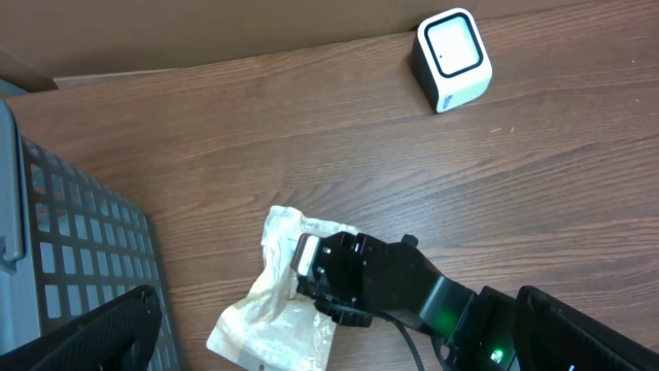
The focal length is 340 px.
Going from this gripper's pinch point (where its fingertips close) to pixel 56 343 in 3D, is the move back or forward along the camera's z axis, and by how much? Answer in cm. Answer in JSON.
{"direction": "back", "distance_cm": 3.2}

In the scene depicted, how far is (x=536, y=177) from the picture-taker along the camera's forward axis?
506mm

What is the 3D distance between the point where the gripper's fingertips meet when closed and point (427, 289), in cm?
17.6

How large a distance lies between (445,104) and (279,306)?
39.0 cm

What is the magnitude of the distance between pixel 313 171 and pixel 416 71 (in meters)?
0.24

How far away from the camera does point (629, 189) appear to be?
493 millimetres

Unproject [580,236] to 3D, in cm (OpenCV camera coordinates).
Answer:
(36.0, 7.2, 47.9)

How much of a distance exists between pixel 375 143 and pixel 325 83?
5.43 inches

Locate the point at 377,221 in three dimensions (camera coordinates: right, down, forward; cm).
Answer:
(6.8, 5.1, 50.3)

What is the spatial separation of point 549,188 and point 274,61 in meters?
0.49

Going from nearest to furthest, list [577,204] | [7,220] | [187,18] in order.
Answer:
[7,220], [577,204], [187,18]

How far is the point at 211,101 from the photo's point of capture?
57.6 centimetres

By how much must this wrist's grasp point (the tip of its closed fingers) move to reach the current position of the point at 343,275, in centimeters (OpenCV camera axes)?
(1.2, 5.3, 23.3)

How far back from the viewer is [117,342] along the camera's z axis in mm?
75

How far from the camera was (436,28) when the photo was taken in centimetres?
48.5

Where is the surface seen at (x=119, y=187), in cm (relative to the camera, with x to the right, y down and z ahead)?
(-34.7, 0.0, 54.3)

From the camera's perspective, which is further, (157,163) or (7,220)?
(157,163)

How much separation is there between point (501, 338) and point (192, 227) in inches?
17.38

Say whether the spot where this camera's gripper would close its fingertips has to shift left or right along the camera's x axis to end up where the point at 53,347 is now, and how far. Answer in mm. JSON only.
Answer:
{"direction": "left", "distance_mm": 51}

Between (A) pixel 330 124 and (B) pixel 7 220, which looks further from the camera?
(A) pixel 330 124

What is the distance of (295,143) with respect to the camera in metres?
0.55

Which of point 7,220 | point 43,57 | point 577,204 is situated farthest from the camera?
point 43,57

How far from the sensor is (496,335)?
0.805ft

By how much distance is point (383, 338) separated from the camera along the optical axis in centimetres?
45.9

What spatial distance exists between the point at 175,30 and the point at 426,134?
44.7cm

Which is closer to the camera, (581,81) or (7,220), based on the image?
(7,220)

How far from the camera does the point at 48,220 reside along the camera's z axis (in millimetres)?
289
